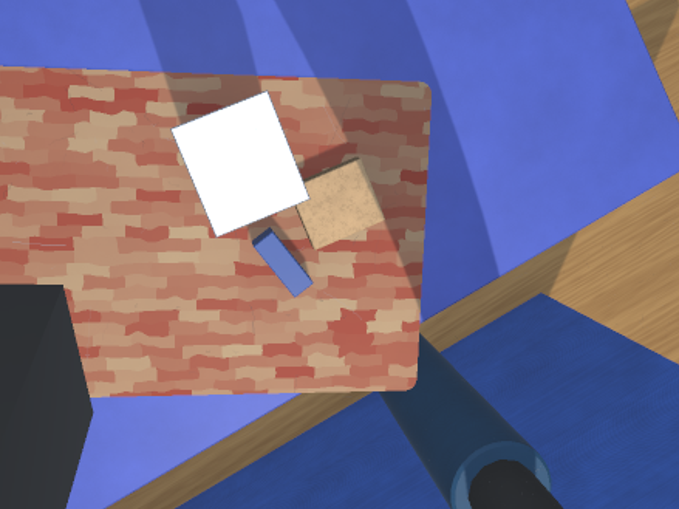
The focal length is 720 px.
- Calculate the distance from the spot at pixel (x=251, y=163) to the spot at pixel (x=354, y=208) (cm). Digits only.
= 17.0
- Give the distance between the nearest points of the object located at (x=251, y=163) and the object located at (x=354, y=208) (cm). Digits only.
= 0.8
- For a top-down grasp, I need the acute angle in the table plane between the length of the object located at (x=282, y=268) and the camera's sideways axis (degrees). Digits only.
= 53
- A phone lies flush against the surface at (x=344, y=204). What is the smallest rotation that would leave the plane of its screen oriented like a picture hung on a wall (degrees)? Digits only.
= 90
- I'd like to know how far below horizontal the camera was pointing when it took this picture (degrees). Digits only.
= 75
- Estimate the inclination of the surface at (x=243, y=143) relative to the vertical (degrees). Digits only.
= 90
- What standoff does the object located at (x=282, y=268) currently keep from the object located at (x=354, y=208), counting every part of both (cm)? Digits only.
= 1.6
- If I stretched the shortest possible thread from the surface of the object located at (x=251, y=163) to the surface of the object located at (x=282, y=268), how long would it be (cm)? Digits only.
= 3.3
